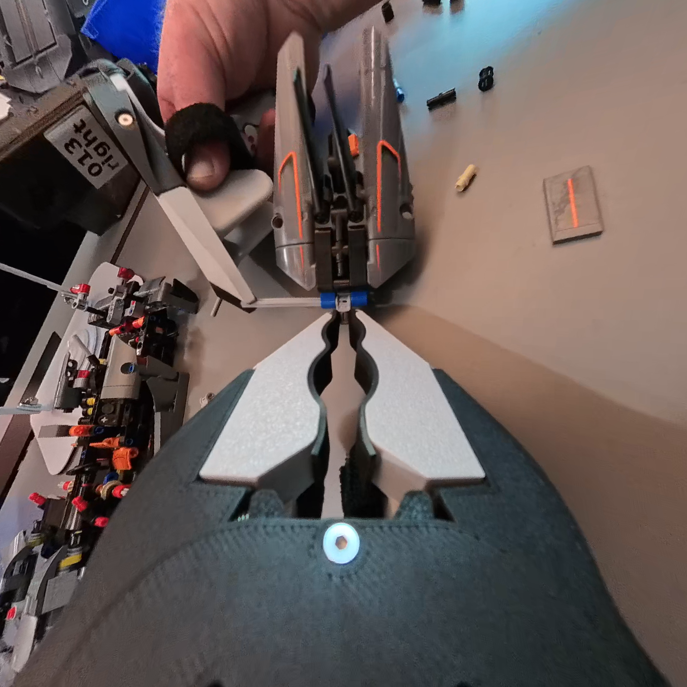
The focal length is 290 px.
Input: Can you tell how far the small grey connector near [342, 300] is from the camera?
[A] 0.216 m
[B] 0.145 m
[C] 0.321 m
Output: B
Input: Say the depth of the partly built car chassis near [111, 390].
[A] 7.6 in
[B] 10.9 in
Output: A
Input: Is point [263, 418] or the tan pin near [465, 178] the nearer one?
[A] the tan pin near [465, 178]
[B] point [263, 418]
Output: B
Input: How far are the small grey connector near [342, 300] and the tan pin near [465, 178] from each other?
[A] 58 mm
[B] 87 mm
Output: B
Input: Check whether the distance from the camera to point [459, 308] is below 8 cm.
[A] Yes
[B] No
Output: B
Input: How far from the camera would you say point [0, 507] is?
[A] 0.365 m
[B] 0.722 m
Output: A
